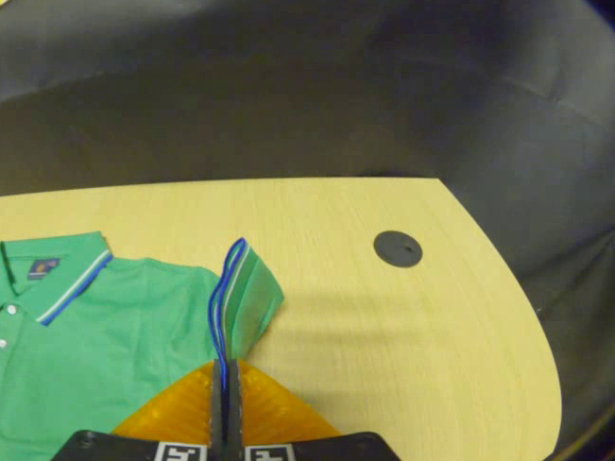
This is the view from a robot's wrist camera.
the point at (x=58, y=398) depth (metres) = 0.126
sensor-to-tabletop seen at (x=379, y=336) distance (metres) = 0.226
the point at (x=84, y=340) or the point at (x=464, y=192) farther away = point at (x=464, y=192)
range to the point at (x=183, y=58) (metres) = 0.231
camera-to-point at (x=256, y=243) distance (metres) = 0.298
